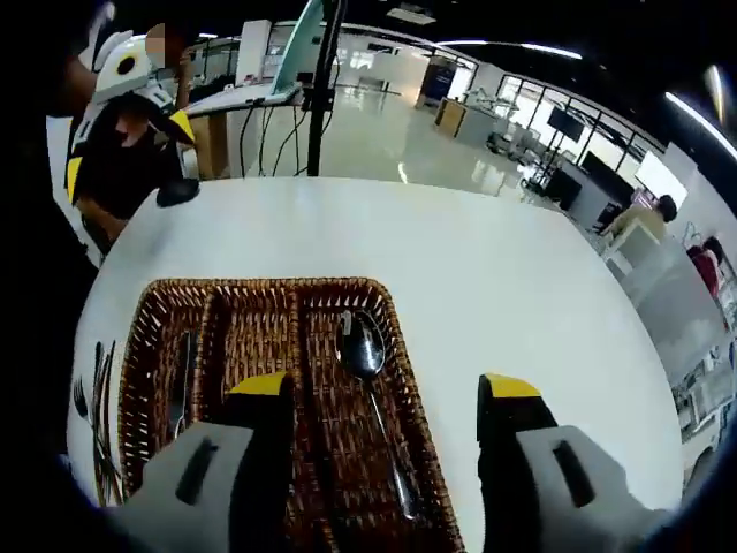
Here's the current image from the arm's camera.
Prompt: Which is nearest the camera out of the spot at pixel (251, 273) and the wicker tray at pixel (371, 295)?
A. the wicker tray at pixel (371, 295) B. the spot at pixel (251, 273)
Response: A

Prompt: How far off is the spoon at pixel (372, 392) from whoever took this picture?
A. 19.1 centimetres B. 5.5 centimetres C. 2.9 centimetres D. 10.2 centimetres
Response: A

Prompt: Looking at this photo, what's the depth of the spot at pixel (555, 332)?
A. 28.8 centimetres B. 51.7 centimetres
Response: A

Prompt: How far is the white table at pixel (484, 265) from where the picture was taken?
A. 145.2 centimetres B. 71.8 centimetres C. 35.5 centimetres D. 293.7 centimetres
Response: C

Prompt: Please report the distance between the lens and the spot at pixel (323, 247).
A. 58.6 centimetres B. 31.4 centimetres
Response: B

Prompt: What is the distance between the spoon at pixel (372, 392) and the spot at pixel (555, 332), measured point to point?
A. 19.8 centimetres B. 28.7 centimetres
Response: B

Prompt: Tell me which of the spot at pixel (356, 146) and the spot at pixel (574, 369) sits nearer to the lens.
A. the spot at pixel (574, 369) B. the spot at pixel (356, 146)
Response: A

